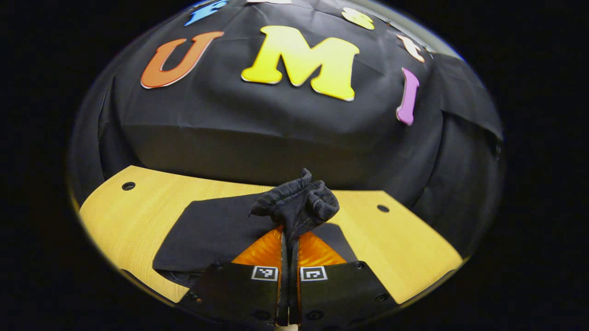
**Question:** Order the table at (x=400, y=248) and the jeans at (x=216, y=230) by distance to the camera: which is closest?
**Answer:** the jeans

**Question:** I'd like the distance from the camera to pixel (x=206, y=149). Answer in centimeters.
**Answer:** around 35.2 centimeters

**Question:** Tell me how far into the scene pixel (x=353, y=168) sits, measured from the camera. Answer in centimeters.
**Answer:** around 48.2 centimeters

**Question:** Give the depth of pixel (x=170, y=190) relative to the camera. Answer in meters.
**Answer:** around 0.291 meters

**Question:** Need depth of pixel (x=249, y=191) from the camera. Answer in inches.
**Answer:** around 15.5 inches

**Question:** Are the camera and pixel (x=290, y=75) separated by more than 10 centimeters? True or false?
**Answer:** true

